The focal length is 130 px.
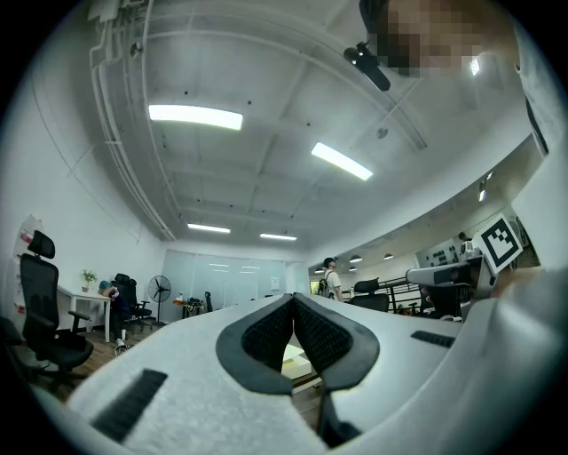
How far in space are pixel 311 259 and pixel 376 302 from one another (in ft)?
14.38

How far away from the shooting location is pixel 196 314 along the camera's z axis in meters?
3.01

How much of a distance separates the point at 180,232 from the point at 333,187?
538.0 cm

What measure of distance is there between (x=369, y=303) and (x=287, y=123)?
2940 millimetres

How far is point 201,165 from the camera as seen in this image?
263.2 cm

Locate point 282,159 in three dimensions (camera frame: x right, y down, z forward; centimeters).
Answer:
(-13.3, -154.9, 283.1)

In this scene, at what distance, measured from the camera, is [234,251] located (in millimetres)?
4643

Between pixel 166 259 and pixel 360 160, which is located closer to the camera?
pixel 360 160

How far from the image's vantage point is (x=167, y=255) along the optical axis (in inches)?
141.53

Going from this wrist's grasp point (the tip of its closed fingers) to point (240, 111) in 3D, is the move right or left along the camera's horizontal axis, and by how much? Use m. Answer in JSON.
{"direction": "left", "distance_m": 0.812}

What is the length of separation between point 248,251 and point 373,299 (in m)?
4.37

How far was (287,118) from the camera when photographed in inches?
76.21

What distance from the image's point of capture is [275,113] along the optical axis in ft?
6.04

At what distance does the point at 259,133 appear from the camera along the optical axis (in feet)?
7.30

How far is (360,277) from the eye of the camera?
571.0cm

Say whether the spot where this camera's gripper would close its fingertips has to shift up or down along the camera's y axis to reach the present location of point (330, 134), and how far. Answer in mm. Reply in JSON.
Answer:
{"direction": "up", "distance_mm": 1846}

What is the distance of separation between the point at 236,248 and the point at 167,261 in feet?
8.13

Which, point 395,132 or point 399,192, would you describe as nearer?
point 395,132

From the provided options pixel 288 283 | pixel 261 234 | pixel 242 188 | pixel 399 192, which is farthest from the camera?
pixel 288 283

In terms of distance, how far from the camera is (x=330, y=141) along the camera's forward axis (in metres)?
2.35

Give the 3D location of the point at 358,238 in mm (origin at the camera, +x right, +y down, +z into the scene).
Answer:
(1976, 296, 3570)

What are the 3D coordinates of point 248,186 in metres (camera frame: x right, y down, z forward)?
(-1.091, -1.134, 3.449)

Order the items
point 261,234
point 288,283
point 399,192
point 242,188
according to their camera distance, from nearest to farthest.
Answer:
point 399,192 < point 242,188 < point 261,234 < point 288,283

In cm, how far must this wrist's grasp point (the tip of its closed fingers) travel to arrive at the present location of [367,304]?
166.1

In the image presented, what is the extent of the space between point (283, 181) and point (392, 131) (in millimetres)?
2750

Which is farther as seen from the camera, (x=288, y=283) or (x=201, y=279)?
(x=288, y=283)

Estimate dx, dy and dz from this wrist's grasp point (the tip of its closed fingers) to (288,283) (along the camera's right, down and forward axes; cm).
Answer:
(0.5, 213.3, 501.6)
